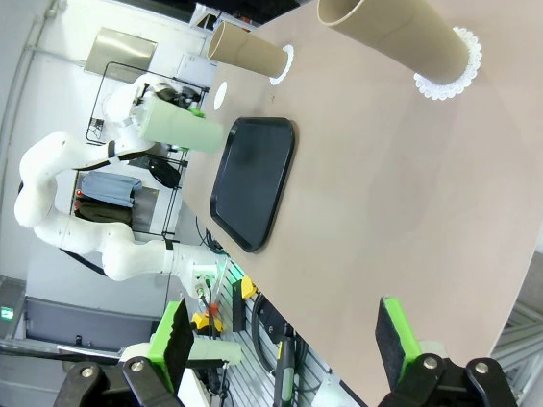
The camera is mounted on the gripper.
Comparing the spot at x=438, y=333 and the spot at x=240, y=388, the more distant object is the spot at x=240, y=388.
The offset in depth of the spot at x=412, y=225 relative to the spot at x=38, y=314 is -360 cm.
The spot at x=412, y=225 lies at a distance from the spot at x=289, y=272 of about 24 cm.
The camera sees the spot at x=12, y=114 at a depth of 317 cm.
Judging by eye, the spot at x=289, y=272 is 54 cm from the camera.
